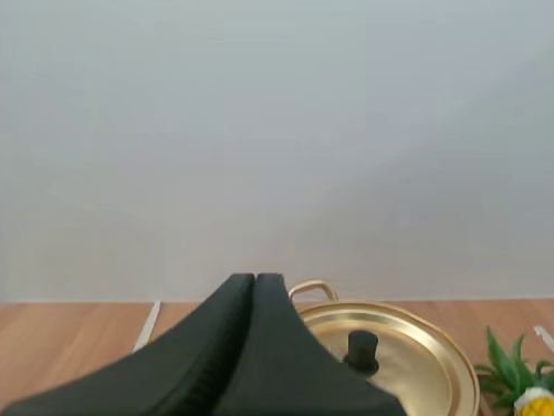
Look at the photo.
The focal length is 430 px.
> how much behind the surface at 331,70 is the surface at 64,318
8.9 cm
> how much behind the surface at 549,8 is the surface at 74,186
8.8 cm
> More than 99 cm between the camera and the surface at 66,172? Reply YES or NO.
NO
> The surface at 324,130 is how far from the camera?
46.5 cm
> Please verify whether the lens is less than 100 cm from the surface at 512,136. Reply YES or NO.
YES
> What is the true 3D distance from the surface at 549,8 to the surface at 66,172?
54.0 cm
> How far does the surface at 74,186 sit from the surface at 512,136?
49.5 cm
